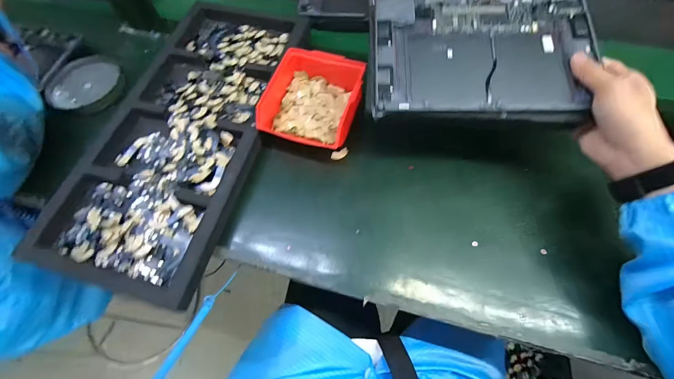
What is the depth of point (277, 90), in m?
0.407
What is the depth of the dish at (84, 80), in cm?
49.6
